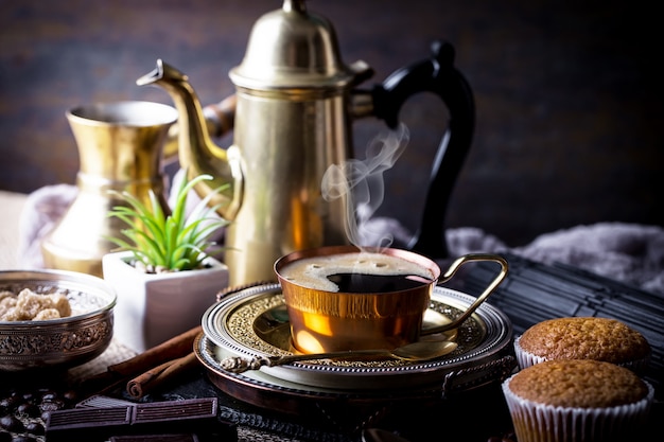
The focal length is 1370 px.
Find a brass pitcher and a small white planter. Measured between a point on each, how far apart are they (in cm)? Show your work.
Brass pitcher: at (107, 169), depth ~ 85.8 cm
Small white planter: at (159, 300), depth ~ 78.9 cm
Offset in the image plane ~ 8.9 cm
Depth offset = 85.8 - 78.9 = 6.9 cm
Straight-line distance = sqrt(offset in the image plane**2 + depth offset**2) = sqrt(8.9**2 + 6.9**2) = 11.3 cm
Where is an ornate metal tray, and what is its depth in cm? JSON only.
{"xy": [271, 337], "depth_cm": 74.9}
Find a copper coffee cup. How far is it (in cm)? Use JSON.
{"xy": [364, 301], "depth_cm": 69.9}
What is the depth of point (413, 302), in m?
0.711
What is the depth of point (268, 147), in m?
0.860
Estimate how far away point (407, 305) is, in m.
0.709
